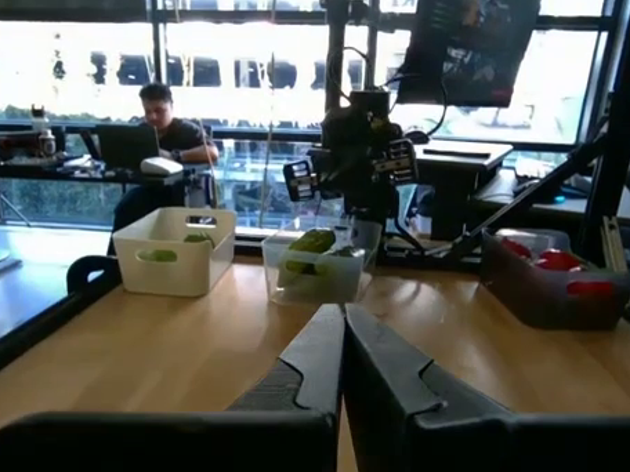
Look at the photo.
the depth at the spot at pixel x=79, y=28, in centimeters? I'd estimate 308.3 centimeters.
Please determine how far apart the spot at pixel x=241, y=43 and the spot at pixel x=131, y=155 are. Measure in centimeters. 128.5 centimeters or so.
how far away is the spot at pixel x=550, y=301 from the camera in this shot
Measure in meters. The spot at pixel x=550, y=301 sits about 0.559 meters away.
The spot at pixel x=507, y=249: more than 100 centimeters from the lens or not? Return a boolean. false
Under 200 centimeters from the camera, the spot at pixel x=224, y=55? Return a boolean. false
